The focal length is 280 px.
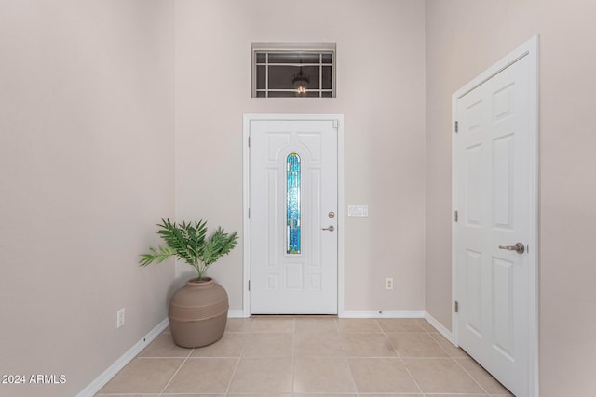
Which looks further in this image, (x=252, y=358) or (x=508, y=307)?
(x=252, y=358)

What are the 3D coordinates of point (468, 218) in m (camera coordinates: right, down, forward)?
(1.32, 0.15, 2.17)

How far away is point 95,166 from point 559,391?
9.47 feet

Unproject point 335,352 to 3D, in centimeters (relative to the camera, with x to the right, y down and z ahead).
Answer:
(30, 122, 222)

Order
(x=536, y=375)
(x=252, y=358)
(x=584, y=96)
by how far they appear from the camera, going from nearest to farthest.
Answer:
(x=584, y=96) → (x=536, y=375) → (x=252, y=358)

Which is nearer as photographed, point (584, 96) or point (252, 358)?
point (584, 96)

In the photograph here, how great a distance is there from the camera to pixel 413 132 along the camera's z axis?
2.92 m

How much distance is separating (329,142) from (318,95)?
55cm

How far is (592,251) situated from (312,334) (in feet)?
6.60

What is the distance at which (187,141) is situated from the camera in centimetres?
290

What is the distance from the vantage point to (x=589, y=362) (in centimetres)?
124

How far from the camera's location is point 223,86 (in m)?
2.90

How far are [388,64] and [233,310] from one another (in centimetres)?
303

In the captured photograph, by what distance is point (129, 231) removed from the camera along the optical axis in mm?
2152

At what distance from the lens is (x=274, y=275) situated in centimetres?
292

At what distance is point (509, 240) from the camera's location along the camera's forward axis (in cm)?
173

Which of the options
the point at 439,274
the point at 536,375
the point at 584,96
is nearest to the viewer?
the point at 584,96

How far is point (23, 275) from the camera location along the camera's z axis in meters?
1.34

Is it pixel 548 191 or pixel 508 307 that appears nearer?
pixel 548 191

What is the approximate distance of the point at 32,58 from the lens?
139cm

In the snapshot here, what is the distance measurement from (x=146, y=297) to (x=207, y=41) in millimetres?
2545

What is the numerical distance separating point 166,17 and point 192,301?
267 cm

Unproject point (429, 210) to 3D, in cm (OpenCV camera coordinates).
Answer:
(132, 12, 281)
